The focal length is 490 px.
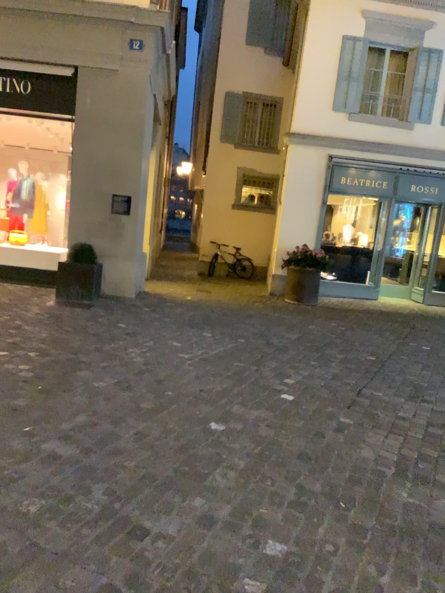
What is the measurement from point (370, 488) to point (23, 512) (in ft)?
5.44

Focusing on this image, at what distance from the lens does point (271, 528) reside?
2.13 m

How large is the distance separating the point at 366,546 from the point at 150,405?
65.7 inches

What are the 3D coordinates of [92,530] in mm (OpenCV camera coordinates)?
(-522, 974, 2002)

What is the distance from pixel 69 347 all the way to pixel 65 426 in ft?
5.18

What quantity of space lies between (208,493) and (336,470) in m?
0.76

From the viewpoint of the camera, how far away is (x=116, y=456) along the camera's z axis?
8.50ft

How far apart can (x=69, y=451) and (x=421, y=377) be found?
3323 millimetres

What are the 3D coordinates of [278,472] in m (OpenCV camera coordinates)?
(0.30, 0.96, 2.60)

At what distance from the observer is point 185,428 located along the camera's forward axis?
3.02 m

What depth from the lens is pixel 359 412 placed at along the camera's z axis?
11.7ft

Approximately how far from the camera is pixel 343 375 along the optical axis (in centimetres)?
447

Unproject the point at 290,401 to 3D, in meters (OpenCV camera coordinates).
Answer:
(0.51, 0.82, 3.67)

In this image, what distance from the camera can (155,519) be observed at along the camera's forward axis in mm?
2109

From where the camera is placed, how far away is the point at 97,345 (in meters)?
4.52

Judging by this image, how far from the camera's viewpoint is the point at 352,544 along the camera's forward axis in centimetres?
208

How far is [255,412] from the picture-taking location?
3385 mm
